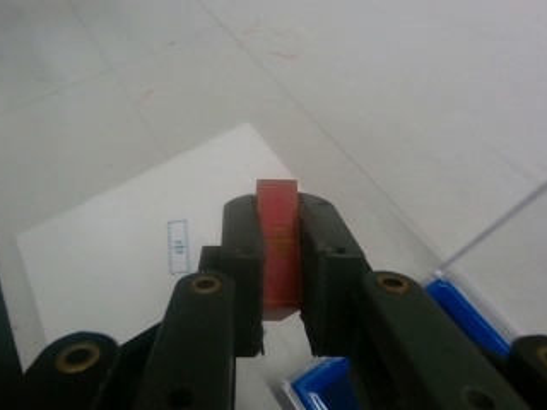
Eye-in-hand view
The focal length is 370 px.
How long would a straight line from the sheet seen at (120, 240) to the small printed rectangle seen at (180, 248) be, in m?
roughly 0.033 m

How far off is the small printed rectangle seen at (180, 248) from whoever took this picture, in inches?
roughly 7.5 in

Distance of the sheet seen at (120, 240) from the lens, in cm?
roughly 19.1 cm

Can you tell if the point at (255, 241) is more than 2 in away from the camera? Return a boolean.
true

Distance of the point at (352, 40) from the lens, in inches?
roughly 11.0 in

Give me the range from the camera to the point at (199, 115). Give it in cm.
roughly 23.7 cm

